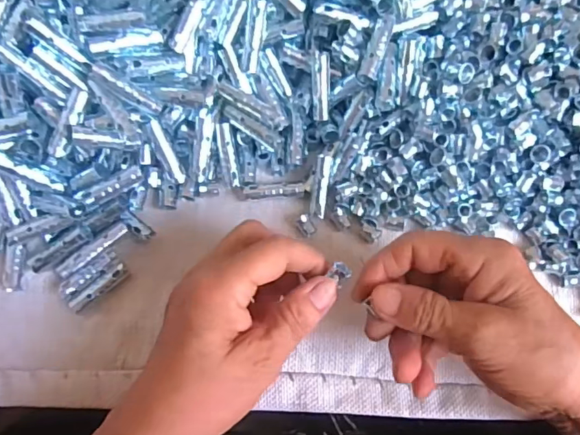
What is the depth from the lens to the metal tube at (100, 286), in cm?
29.4
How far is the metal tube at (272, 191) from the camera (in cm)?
31.3
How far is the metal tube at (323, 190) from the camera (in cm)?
31.0
